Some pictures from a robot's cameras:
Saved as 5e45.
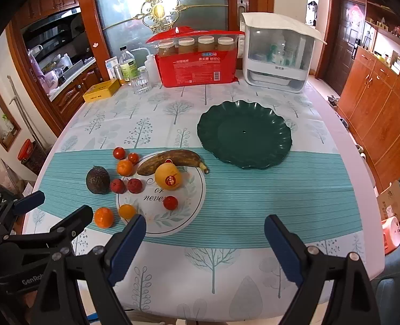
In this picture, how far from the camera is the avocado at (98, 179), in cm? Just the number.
30.9
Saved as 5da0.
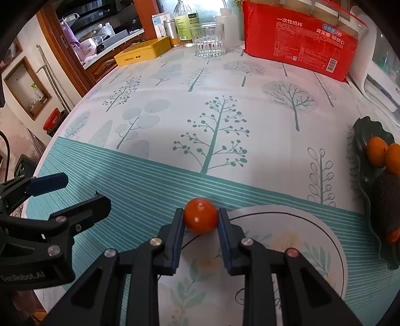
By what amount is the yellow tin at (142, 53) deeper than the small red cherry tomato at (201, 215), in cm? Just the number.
22.5
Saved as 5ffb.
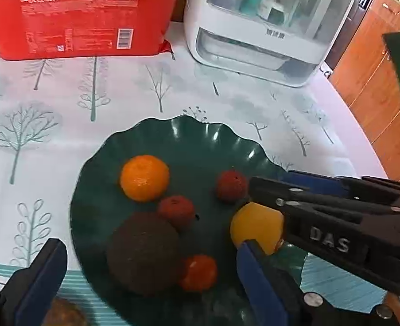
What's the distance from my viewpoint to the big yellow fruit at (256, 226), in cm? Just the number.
23.8
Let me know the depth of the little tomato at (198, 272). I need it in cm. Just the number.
21.3
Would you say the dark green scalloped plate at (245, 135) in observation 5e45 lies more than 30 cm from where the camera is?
yes
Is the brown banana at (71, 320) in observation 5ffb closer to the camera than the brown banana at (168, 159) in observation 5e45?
yes
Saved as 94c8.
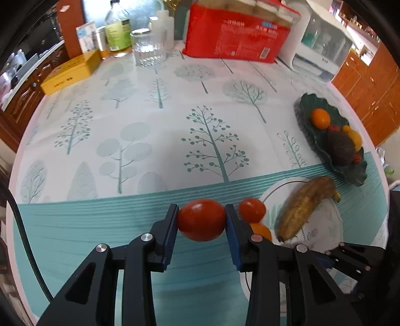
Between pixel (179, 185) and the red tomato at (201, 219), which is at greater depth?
pixel (179, 185)
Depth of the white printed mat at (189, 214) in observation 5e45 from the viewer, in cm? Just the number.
30.4
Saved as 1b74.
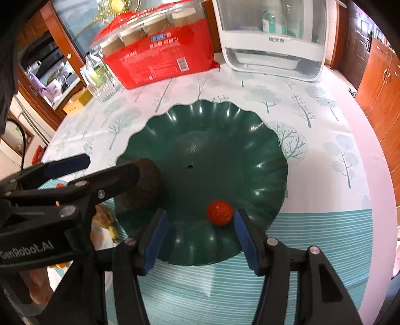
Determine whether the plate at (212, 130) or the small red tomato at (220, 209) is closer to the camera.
small red tomato
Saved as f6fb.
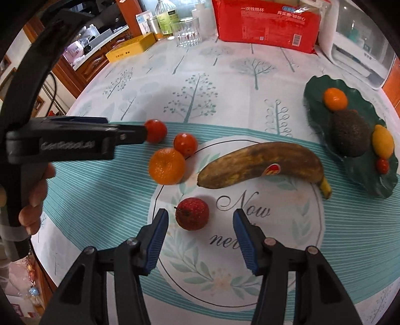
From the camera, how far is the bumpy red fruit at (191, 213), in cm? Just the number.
13.4
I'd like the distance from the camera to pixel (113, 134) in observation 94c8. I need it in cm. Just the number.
19.5
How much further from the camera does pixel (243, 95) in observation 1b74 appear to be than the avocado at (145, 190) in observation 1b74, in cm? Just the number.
10.9
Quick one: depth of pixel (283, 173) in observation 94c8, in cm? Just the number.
19.5
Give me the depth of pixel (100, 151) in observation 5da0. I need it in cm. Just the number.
19.2
